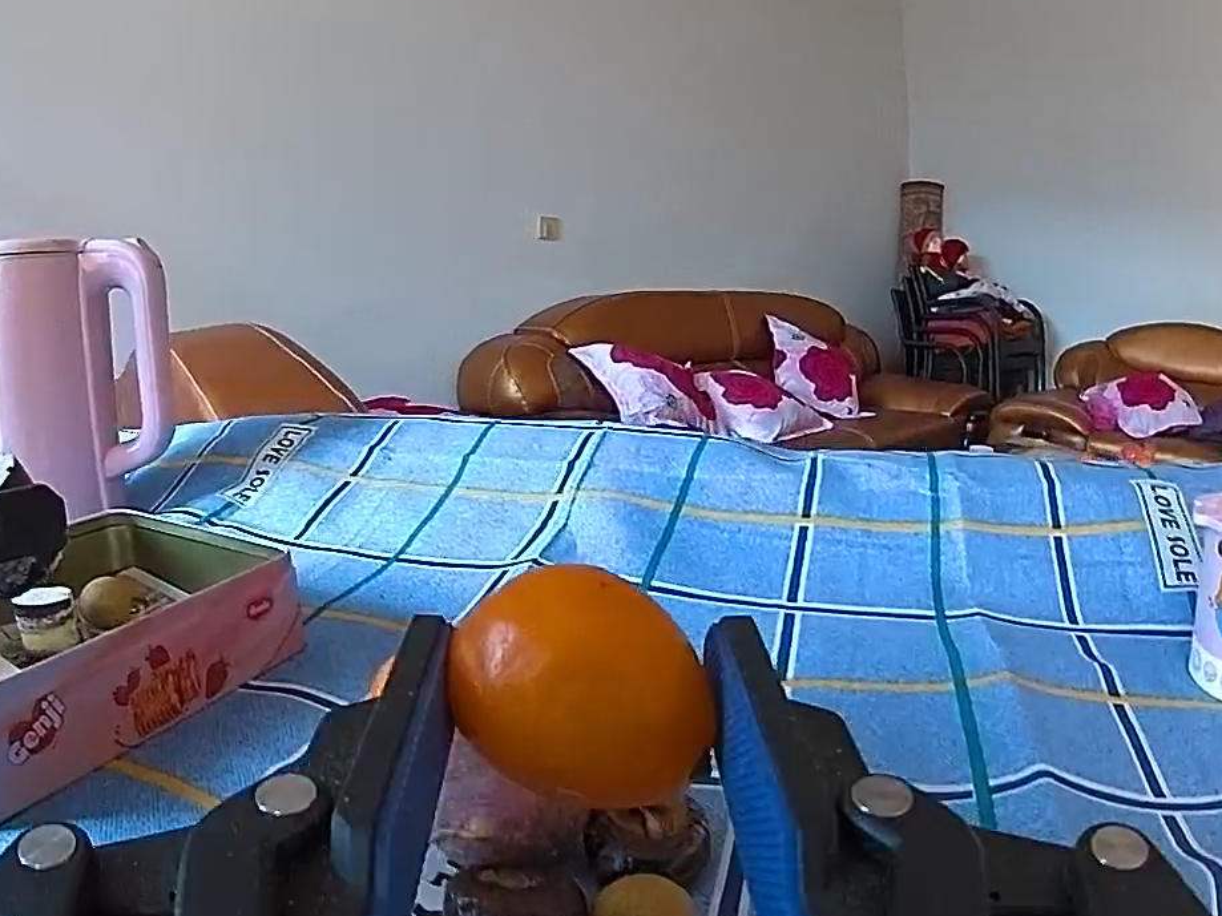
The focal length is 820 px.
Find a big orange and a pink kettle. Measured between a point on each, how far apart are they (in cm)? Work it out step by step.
Big orange: at (576, 684), depth ≈ 10.1 cm
Pink kettle: at (29, 299), depth ≈ 47.2 cm
Difference across the image ≈ 39.7 cm
Depth difference = 47.2 - 10.1 = 37.1 cm
Total distance = √(difference across the image² + depth difference²) = √(39.7² + 37.1²) = 54.3 cm
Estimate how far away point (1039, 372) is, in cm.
370.0
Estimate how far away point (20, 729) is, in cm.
21.8
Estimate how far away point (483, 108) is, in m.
2.785
